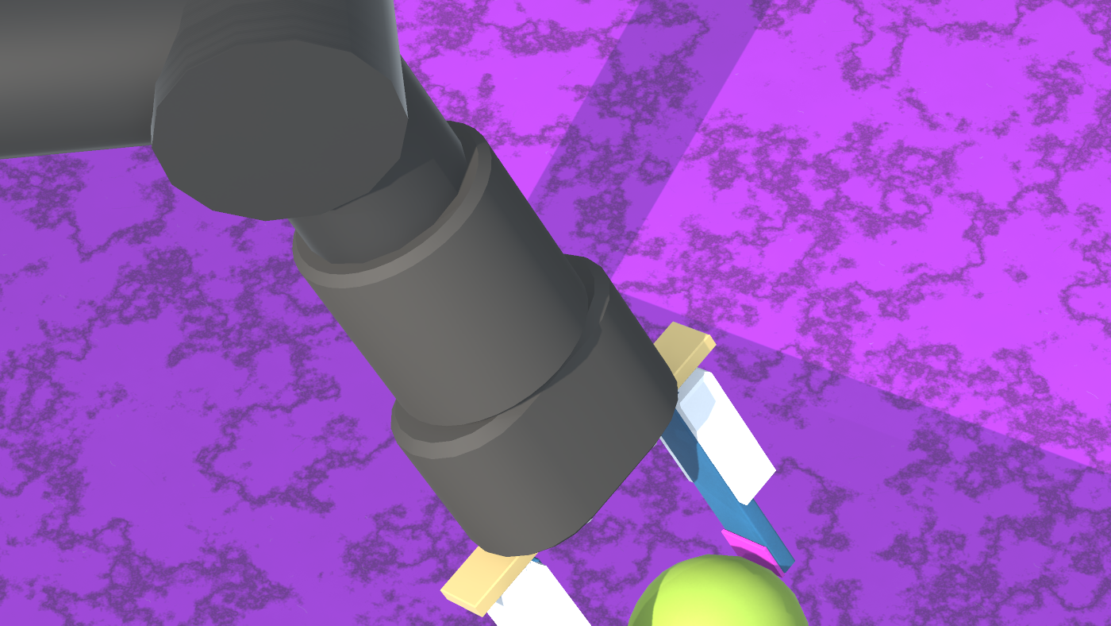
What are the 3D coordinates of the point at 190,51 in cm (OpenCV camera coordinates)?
(-10.4, -7.4, 91.1)

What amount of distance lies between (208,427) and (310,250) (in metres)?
1.424

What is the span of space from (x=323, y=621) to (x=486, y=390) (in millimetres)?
1303

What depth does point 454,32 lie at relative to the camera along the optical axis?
2674mm

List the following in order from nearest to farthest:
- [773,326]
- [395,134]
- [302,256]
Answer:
1. [395,134]
2. [302,256]
3. [773,326]

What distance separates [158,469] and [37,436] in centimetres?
10.0

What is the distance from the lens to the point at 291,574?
7.592 feet

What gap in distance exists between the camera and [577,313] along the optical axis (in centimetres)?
101.9

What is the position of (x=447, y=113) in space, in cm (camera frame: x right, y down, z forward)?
(-8.8, -16.2, 261.2)

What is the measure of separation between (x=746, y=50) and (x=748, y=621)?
158.0 centimetres

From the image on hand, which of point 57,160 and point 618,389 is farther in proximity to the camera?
point 57,160

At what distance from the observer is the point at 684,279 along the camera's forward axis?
2.487m

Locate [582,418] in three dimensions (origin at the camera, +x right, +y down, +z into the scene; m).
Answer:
(0.009, 0.034, 1.034)

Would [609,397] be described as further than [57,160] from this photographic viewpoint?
No

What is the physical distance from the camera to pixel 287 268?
8.228 ft

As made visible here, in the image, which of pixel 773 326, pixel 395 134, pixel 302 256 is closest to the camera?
pixel 395 134

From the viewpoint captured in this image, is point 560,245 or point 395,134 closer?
point 395,134

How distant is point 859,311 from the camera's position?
2.461 meters

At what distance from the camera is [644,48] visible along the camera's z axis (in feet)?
8.709

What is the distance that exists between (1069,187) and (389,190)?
1.641m

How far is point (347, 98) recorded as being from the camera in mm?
923

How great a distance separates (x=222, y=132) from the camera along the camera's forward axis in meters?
0.927

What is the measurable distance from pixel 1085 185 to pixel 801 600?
0.466 meters
